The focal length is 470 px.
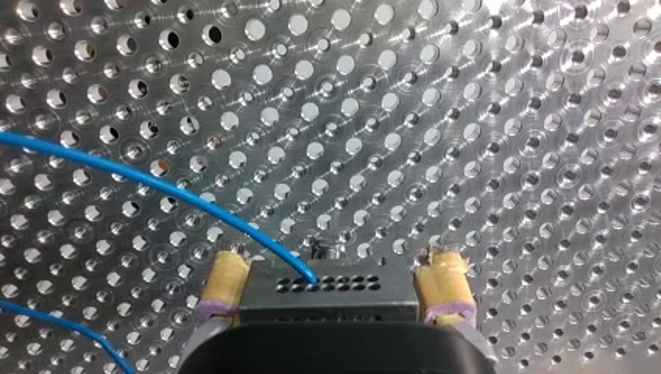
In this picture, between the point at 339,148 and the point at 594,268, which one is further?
the point at 594,268

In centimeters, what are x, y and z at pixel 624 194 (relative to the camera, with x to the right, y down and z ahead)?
(15.5, -0.3, 25.1)

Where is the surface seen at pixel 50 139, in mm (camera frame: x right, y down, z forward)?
(-139, -30, 233)

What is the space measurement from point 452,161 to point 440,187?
0.050 ft

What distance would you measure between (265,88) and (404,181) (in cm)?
8.5

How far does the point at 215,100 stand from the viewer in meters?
0.228

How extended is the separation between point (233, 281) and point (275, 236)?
13.5 cm

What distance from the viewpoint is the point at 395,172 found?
24.5 cm

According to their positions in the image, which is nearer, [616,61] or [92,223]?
[616,61]

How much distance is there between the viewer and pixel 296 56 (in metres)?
0.222

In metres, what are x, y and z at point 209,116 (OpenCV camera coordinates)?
(-0.060, -0.041, 0.231)

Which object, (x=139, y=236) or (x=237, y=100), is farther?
(x=139, y=236)

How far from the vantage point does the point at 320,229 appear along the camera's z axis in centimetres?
25.4

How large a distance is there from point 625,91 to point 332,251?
16.8 cm

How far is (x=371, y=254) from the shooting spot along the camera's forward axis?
260mm

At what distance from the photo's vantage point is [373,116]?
0.233m

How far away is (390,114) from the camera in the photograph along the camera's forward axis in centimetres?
23.3

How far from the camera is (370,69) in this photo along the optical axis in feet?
0.737

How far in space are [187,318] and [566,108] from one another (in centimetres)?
23.3

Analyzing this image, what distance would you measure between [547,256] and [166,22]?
0.231 metres

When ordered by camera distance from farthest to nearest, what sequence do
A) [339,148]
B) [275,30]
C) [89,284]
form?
[89,284]
[339,148]
[275,30]

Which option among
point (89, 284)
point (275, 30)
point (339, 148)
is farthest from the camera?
point (89, 284)

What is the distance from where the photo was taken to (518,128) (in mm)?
237
